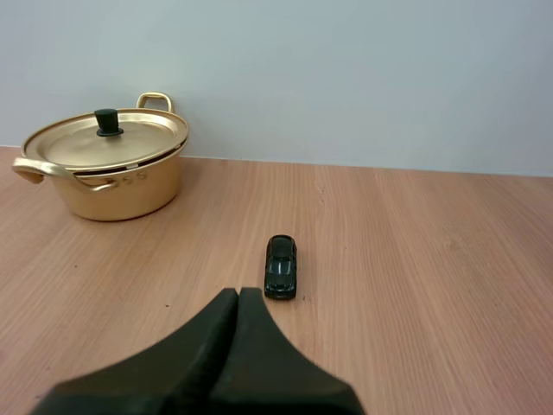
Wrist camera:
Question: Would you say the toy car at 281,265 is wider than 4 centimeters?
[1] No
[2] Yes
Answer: [1] No

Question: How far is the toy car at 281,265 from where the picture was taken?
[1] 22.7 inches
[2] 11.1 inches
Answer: [2] 11.1 inches

